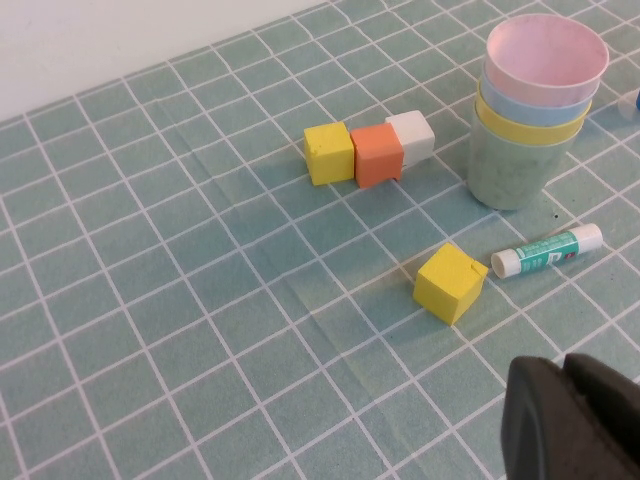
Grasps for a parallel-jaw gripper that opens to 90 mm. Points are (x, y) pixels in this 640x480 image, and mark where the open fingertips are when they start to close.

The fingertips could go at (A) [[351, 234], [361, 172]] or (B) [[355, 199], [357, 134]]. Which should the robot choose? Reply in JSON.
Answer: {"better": "B", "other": "finger_hits_object"}

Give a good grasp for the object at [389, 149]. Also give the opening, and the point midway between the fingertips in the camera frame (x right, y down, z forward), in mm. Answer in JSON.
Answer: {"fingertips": [[300, 146], [359, 195]], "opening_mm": 75, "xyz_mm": [6, -65, 508]}

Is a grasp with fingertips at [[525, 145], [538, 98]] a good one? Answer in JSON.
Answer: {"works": true}

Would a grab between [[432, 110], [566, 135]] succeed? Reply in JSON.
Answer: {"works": false, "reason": "slips"}

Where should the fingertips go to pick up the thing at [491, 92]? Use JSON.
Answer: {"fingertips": [[464, 96], [597, 125]]}

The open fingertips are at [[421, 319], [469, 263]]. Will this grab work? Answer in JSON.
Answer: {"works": true}

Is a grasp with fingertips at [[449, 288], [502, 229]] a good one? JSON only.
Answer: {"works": false, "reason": "finger_hits_object"}

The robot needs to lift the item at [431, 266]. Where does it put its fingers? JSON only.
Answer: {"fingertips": [[415, 269], [481, 315]]}

